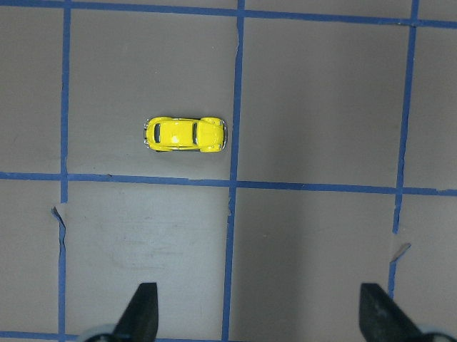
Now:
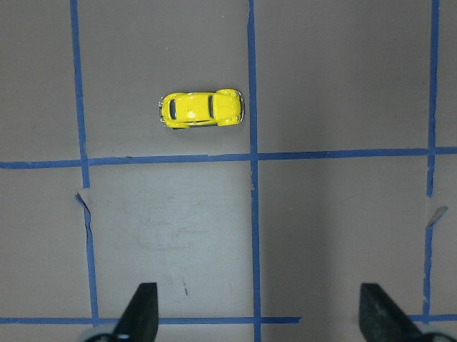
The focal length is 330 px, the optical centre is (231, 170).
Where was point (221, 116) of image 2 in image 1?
[203, 143]
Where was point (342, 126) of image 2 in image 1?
[318, 161]
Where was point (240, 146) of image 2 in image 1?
[220, 172]
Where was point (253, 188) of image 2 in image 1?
[230, 214]
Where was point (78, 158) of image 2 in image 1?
[58, 172]
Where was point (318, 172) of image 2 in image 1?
[293, 202]
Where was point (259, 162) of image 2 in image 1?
[237, 189]
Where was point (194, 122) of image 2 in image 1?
[177, 147]
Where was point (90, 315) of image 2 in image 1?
[56, 331]
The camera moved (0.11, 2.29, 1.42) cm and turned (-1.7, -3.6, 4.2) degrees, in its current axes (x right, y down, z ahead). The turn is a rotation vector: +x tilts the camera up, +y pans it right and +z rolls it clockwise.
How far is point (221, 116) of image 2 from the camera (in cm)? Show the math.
Match in image 1: (203, 143)
Lens distortion: small
Without the rotation = (203, 143) rotated by (1.7, 3.6, -4.2) degrees = (221, 135)
Disparity in y = 135 - 116 = 19 px
Pixels from centre = 135 - 170 = -35 px
Depth = (focal length * move down - pixels from centre * move ahead) / disparity = (330 * 2.29 - (-35) * 1.42) / 19 = (755.7 - (-49.7)) / 19 = 805.4 / 19 = 42.4 cm
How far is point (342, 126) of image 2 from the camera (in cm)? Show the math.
Match in image 1: (318, 161)
Lens distortion: small
Without the rotation = (318, 161) rotated by (1.7, 3.6, -4.2) degrees = (339, 144)
Disparity in y = 144 - 126 = 18 px
Pixels from centre = 144 - 170 = -26 px
Depth = (focal length * move down - pixels from centre * move ahead) / disparity = (330 * 2.29 - (-26) * 1.42) / 18 = (755.7 - (-36.92)) / 18 = 792.62 / 18 = 44.0 cm
